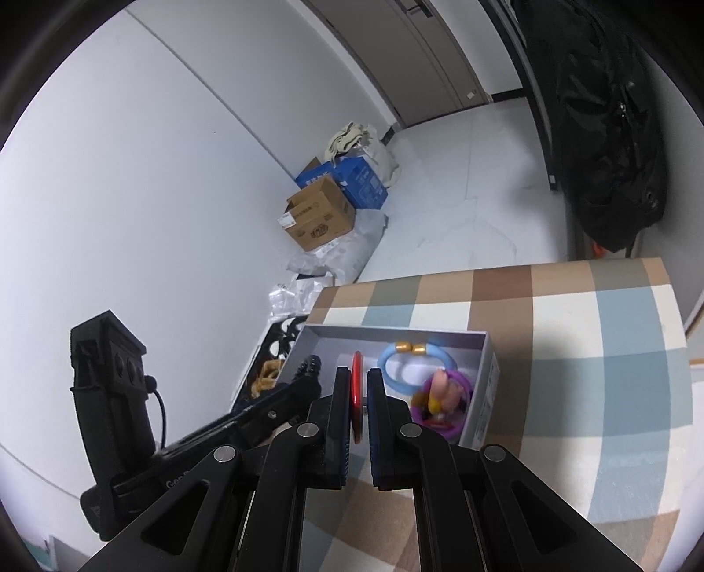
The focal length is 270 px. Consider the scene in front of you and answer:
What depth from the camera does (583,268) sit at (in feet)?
0.619

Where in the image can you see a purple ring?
[460, 424]

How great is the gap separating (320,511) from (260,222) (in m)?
1.138

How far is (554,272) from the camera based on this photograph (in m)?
0.209

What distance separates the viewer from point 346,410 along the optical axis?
89 mm

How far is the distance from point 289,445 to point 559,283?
250mm

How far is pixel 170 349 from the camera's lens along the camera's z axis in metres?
0.794

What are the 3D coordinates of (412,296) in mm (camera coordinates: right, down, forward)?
(59, -10, 301)

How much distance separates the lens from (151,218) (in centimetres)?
72.8

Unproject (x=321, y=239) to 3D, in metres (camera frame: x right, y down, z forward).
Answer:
(-0.165, -0.289, 1.144)

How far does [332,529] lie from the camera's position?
0.590ft

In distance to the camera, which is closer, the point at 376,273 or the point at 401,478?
the point at 401,478

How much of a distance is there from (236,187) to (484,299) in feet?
3.667

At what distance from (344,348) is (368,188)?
116.9cm

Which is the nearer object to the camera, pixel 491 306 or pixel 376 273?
pixel 491 306

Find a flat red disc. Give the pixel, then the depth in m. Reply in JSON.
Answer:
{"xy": [357, 395], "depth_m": 0.100}

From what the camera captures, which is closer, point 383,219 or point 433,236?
point 433,236

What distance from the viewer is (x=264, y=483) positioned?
5.2 centimetres

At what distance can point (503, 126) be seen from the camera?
1.220 metres
